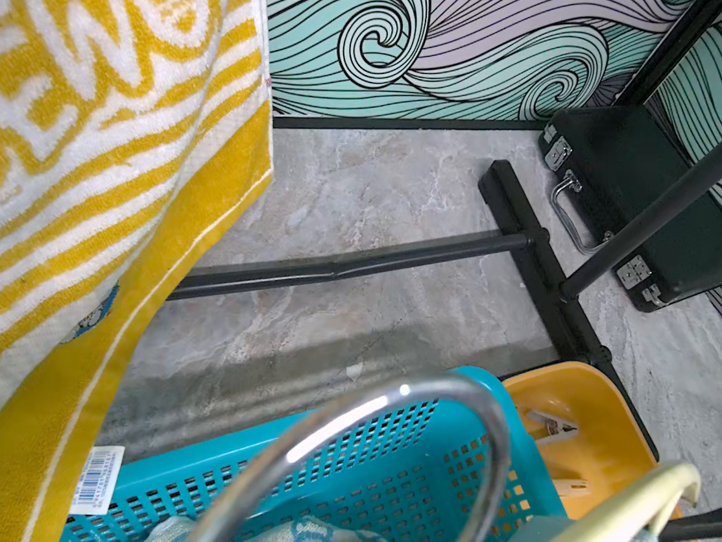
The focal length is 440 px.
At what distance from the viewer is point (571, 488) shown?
1.313ft

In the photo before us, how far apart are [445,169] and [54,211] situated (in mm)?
492

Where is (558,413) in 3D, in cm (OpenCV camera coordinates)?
(21.3, 14.4, 44.2)

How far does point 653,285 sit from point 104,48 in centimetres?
59.0

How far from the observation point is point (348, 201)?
1.742 feet

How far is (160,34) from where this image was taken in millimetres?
182

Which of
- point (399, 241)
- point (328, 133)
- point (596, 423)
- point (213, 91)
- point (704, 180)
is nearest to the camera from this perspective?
point (213, 91)

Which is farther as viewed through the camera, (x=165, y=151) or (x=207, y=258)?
(x=207, y=258)

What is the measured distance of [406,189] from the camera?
0.564 metres

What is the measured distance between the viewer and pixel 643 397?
487mm

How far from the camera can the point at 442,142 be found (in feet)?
2.055

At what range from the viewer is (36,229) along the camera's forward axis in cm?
18.0

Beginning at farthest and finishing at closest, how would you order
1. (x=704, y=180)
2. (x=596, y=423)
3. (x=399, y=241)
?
(x=399, y=241) → (x=596, y=423) → (x=704, y=180)

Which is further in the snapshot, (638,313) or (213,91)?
(638,313)

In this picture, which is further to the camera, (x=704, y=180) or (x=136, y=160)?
(x=704, y=180)

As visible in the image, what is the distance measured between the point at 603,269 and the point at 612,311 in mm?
136

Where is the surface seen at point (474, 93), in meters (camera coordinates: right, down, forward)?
(0.173, -0.246, 0.665)

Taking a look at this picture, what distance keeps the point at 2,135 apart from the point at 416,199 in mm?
447

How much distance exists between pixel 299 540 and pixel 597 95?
2.553 ft

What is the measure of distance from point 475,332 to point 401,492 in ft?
0.613

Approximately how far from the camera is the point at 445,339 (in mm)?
468

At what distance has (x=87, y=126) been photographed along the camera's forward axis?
0.180m

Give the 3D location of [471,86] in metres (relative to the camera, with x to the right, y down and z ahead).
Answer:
(0.165, -0.251, 0.653)
